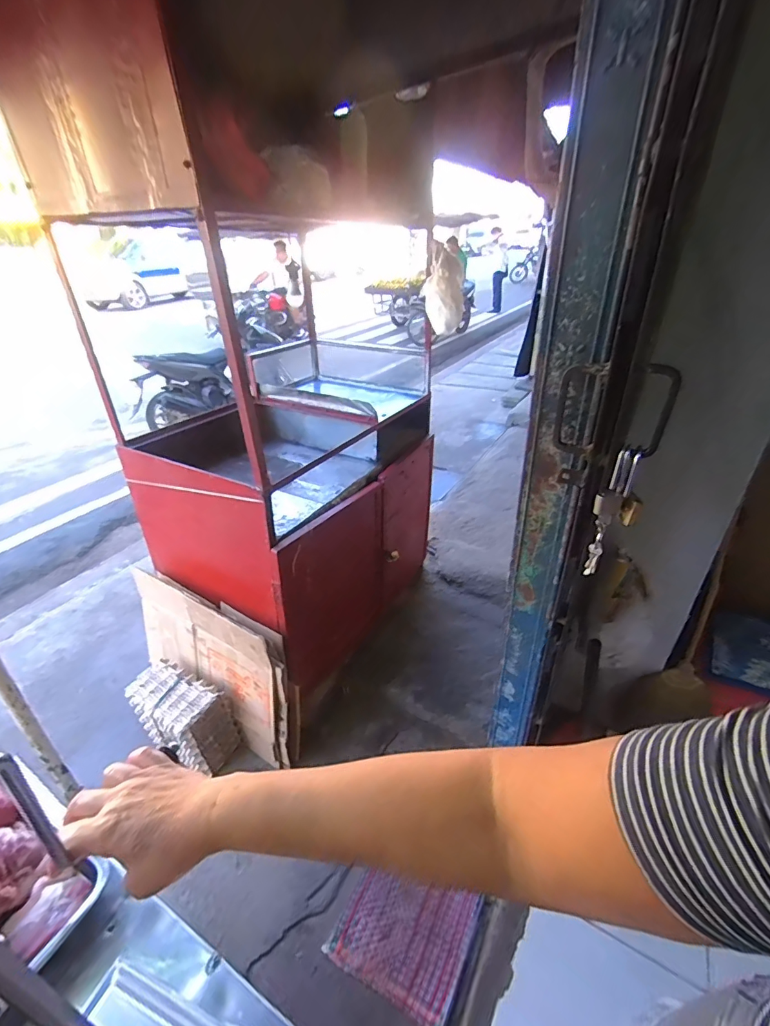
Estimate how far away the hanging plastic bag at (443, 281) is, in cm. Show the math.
Endpoints: (446, 241), (444, 336)
Actual span ≈ 34.1 cm
Span in pixels = √((446 − 444)² + (336 − 241)²) = 95 px
Focal length ≈ 440 px
Distance from the camera = focal length × actual span ÷ span in pixels = 440 × 34.1 ÷ 95 = 157.9 cm
